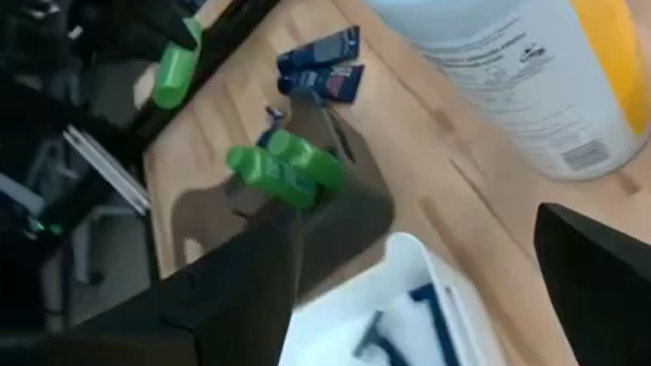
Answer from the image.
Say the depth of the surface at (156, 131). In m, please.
0.777 m.
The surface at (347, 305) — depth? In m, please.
0.378 m.
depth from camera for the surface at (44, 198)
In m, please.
2.327 m.
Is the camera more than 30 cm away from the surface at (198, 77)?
Yes.
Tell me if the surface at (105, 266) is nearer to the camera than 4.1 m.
Yes.
